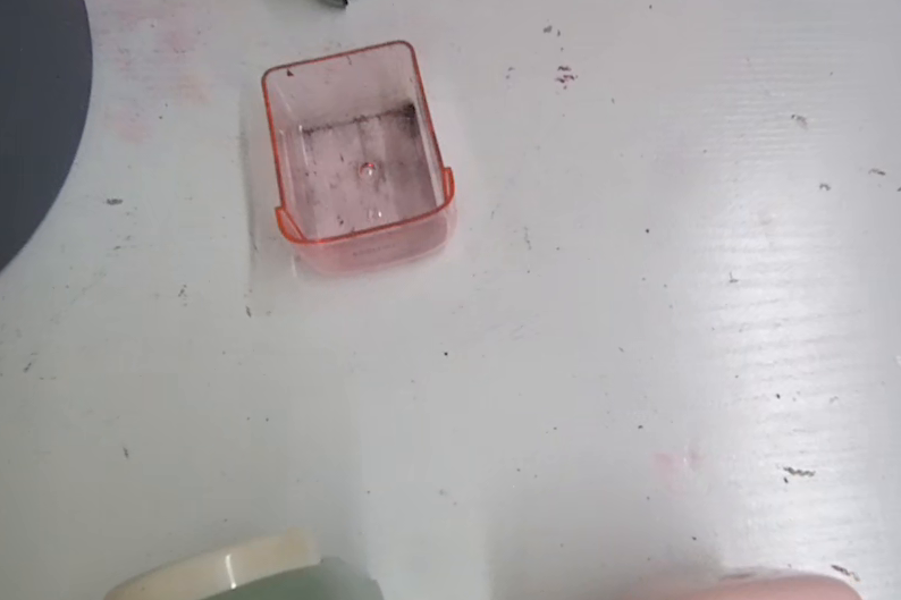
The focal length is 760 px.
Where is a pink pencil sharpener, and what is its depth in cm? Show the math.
Pixel: (363, 177)
Endpoints: (334, 55), (379, 265)
Size in the image = √((379 - 334)² + (265 - 55)²) = 215 px
True size ≈ 7.7 cm
Depth = focal length × true size / size in the image = 760 × 7.7 / 215 = 27.2 cm
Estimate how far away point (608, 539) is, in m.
0.246
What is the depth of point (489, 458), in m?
0.250
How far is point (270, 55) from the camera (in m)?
0.277
